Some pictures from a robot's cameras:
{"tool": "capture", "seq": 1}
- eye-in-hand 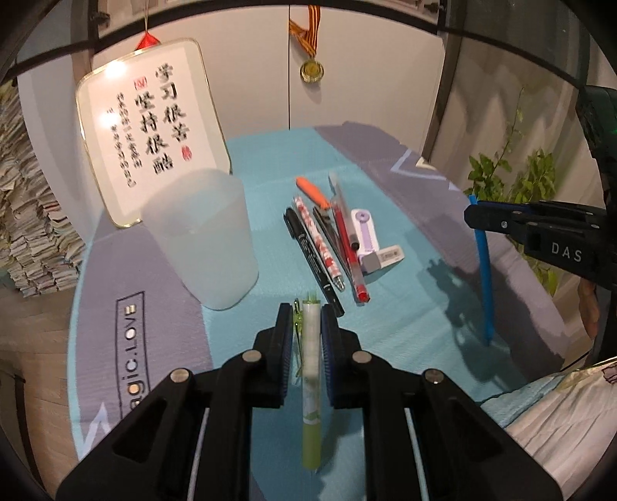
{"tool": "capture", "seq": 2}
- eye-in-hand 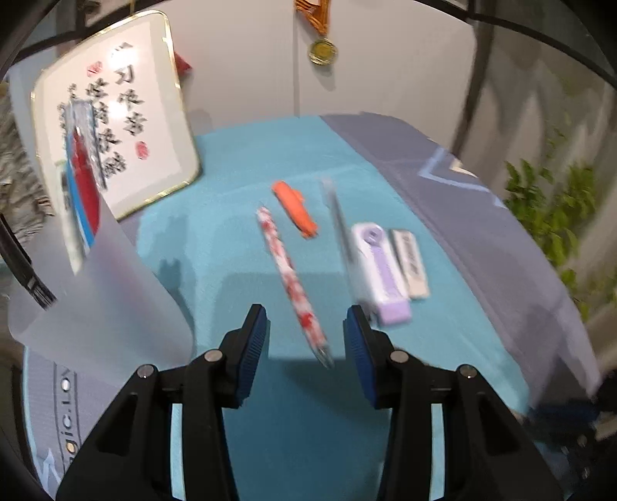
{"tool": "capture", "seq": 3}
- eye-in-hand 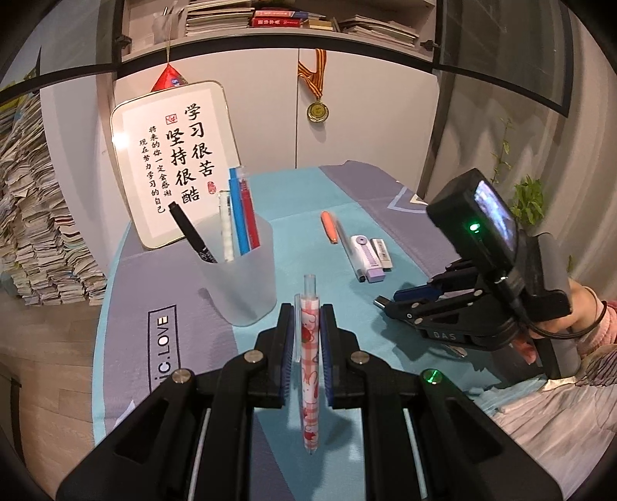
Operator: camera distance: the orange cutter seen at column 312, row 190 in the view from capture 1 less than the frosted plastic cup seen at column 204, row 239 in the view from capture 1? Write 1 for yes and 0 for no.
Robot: 0
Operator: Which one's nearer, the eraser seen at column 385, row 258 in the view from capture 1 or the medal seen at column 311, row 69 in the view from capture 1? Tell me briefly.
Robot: The eraser is in front.
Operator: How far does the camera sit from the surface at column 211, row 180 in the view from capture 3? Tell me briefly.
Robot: About 33.3 cm from the camera.
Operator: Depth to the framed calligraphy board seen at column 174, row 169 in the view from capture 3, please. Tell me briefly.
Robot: Somewhere near 29.6 cm.
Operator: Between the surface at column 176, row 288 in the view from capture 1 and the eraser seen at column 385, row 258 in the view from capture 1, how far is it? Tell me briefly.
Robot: It comes to 19.9 cm.
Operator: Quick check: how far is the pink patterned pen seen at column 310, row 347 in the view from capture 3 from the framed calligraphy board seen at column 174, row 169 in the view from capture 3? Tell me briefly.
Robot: Just about 32.1 cm.
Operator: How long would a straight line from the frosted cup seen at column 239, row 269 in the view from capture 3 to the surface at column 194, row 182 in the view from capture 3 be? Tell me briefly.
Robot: I get 21.9 cm.
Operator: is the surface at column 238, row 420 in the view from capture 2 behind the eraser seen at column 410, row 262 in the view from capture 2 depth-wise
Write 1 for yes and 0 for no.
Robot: 0
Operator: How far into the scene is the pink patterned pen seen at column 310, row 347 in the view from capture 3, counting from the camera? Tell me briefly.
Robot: I'd estimate 11.4 cm.
